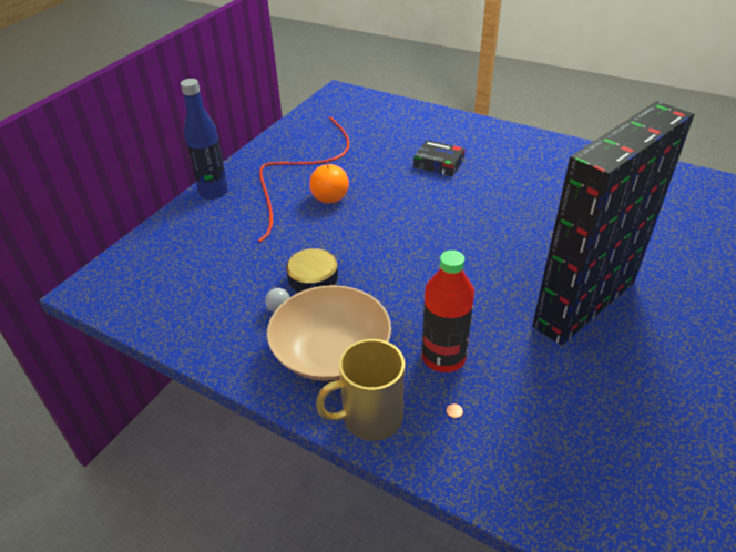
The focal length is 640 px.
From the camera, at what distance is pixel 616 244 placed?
2.940 ft

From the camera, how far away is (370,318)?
0.972m

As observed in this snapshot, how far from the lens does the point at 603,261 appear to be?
893 millimetres

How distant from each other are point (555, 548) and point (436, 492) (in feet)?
0.482

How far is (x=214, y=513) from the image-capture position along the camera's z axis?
1469mm

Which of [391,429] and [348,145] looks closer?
[391,429]

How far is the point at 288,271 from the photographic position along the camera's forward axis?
3.417 feet

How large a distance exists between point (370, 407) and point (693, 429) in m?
0.425

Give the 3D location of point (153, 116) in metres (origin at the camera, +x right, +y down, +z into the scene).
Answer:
(-0.472, -0.350, 1.392)

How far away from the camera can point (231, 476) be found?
1541 millimetres

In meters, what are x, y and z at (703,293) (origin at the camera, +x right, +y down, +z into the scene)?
(0.531, 0.027, 1.031)

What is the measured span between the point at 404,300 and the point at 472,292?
0.202 meters

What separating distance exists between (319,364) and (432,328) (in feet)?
0.589

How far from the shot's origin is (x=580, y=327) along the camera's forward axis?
0.972 m

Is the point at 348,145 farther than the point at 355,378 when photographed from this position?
Yes

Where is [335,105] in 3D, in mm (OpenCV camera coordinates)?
(-79, -407, 1529)

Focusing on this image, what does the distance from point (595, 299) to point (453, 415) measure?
0.283m

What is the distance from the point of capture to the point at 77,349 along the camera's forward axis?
55.68 inches

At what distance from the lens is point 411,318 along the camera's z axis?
1.003m

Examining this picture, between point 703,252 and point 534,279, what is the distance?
300 mm
